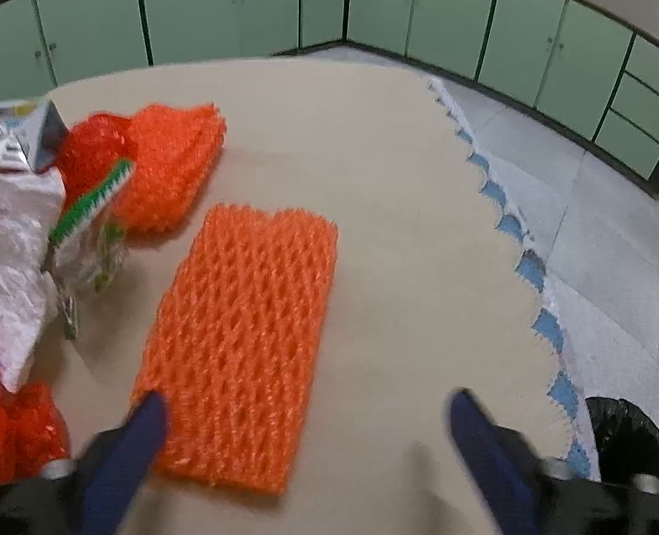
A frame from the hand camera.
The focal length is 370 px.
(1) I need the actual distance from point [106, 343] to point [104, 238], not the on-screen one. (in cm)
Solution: Approx. 5.2 centimetres
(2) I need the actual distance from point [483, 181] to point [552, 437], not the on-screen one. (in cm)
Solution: Approx. 17.8 centimetres
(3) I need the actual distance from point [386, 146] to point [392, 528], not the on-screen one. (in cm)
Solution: Approx. 24.4 centimetres
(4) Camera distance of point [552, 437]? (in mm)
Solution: Approx. 129 millimetres
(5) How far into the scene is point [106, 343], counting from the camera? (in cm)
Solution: Approx. 14.7 centimetres
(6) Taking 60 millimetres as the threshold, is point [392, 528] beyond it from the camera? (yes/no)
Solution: Yes
